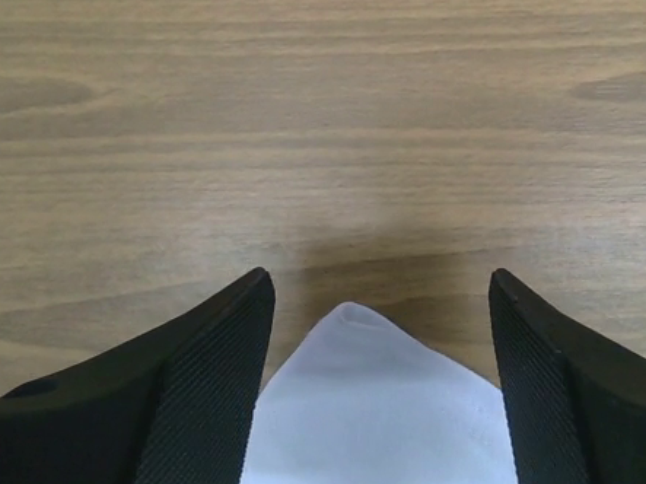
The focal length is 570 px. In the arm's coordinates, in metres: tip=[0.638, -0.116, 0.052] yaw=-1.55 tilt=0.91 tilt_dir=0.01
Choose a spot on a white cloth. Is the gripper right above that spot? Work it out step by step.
White cloth: pixel (379, 449)
Where the gripper would land: (379, 272)
Offset right in the picture ~ -0.001 m
Offset up in the picture ~ -0.054 m
Picture right, in the arm's axes = (cos(yaw), sin(yaw)) = (cos(-1.55), sin(-1.55)) = (0.021, -1.000)
Picture up, in the arm's axes = (-sin(yaw), cos(yaw)) = (1.000, 0.021)
Move = offset right * picture right + offset up * picture up = -0.001 * (0.021, -1.000) + (-0.054) * (1.000, 0.021) = (-0.054, 0.000) m
New position = tip + move = (0.638, -0.116) + (-0.054, 0.000) = (0.584, -0.116) m
Distance to move = sqrt((-0.054)**2 + 0.000**2) = 0.054 m
Lined up (within 0.02 m)? 0.054 >= 0.02, so no
